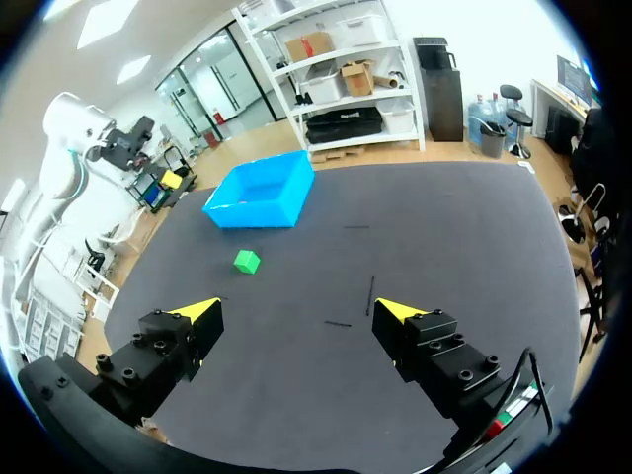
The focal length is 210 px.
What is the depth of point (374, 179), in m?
0.407
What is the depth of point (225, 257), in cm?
42.6
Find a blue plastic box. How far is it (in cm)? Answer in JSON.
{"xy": [264, 192], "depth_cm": 52.5}
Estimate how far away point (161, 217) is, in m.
2.891
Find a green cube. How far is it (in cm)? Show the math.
Pixel: (247, 261)
Opposite edges: (236, 256), (258, 266)
Size in pixels = √((258 - 236)² + (266 - 256)²) = 24 px
True size ≈ 4.3 cm
Distance = focal length · true size / size in pixels = 210 · 4.3 / 24 = 37.6 cm
